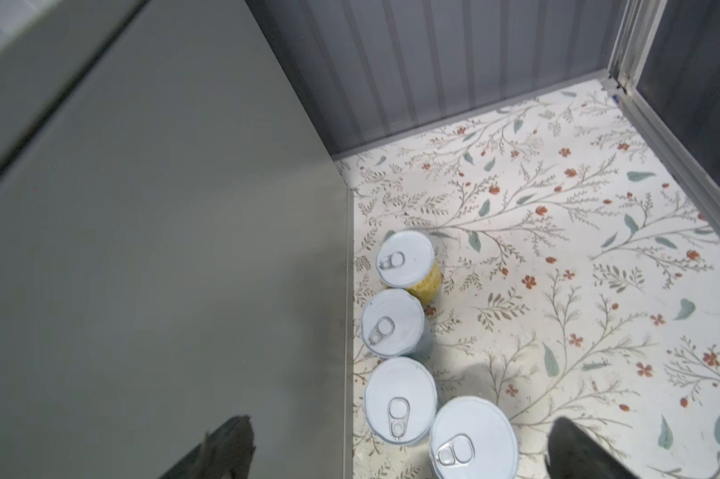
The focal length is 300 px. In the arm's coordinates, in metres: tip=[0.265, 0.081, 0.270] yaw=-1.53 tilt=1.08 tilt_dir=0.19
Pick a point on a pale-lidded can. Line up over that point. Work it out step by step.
Pale-lidded can: pixel (407, 267)
Where the gripper would land: (463, 461)
Offset right in the picture ≈ -0.041 m
Offset up in the picture ≈ 0.187 m
Picture right, in the arm's axes = (cos(yaw), sin(yaw)) = (cos(-1.53), sin(-1.53)) = (0.041, -0.999)
Picture up, in the arm's axes = (-sin(yaw), cos(yaw)) = (0.999, 0.041)
Move = offset right × picture right + offset up × picture up = -0.041 × (0.041, -0.999) + 0.187 × (0.999, 0.041) = (0.185, 0.049) m
Target = tip + move = (0.265, 0.081) + (0.185, 0.049) = (0.450, 0.130) m
Distance to move = √(0.185² + 0.049²) = 0.191 m
Lined up before moving (within 0.02 m)? 0.191 ≥ 0.02, so no
